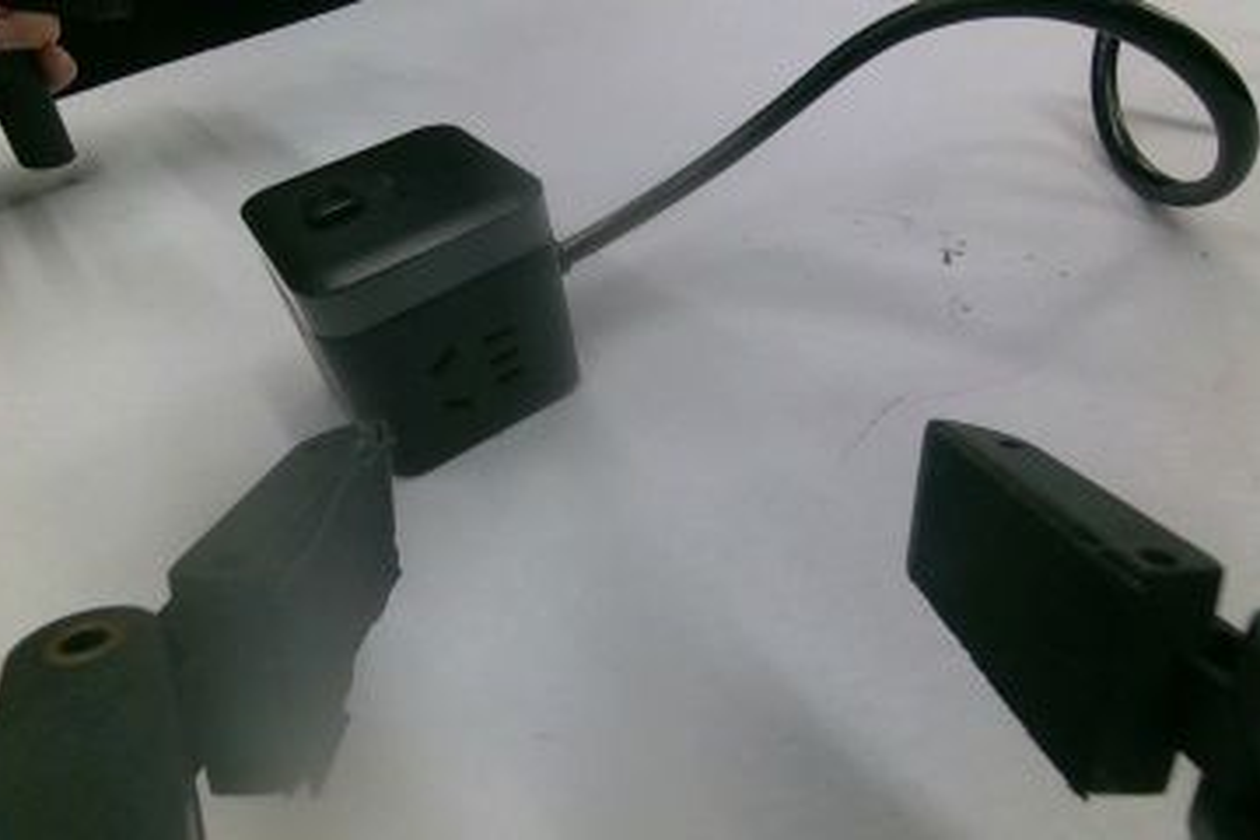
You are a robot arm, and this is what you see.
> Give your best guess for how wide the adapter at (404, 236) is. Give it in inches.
Something like 2.3 in.
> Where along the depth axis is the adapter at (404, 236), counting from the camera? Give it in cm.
The camera is 15.8 cm from the adapter at (404, 236).
